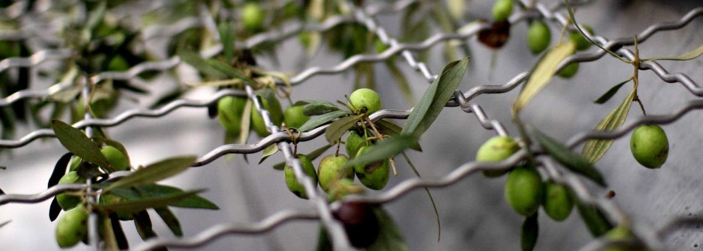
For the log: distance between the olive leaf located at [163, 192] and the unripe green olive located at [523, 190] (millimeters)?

165 mm.

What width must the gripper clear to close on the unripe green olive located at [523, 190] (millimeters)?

16 mm.

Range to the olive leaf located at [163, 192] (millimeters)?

332 mm.

